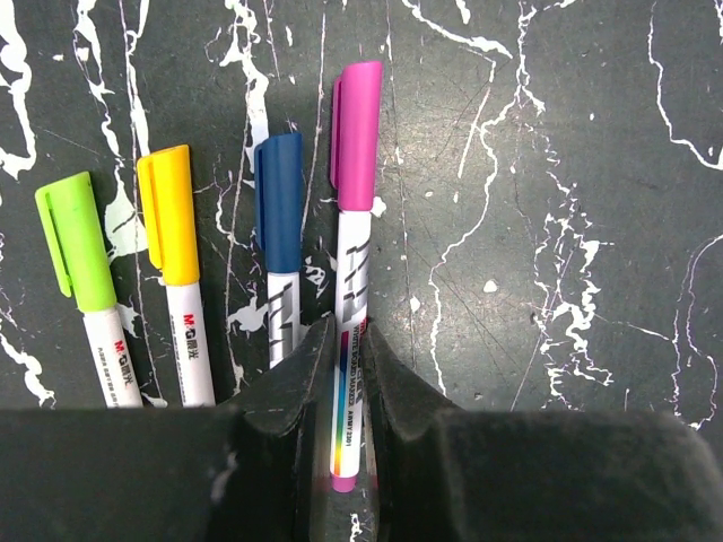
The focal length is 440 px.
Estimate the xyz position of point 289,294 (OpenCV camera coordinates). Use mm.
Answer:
(-20, 6, 140)

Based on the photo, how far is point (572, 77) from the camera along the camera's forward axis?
138 mm

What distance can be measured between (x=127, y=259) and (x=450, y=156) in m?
0.11

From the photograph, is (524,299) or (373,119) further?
(524,299)

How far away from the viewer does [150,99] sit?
0.432 feet

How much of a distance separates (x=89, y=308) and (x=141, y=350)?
2.3 centimetres

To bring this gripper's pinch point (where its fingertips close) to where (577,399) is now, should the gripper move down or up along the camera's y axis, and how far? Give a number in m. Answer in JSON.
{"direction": "down", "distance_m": 0.028}

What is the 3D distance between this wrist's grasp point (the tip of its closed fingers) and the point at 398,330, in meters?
0.02

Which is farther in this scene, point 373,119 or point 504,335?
point 504,335

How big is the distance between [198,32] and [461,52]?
0.257 feet

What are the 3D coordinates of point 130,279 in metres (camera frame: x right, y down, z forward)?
(-0.073, 0.002, 0.144)

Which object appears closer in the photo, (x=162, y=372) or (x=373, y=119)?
(x=373, y=119)

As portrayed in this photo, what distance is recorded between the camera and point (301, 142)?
13.1 centimetres

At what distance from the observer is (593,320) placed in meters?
0.16

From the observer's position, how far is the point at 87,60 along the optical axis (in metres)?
0.13

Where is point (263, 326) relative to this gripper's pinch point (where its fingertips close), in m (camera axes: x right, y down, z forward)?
(-0.029, -0.001, 0.002)

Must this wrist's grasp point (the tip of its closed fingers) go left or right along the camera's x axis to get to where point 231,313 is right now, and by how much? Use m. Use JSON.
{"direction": "left", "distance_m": 0.039}

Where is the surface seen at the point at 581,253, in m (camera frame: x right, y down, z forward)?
(0.078, -0.007, 0.152)

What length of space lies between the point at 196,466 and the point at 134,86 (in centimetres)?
13.2

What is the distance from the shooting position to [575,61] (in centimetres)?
13.7

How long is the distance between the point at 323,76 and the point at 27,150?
0.304 ft

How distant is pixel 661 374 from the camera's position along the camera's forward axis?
0.542ft

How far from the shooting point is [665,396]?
0.551ft

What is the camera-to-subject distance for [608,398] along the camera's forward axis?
0.17 meters

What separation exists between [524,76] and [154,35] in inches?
4.41
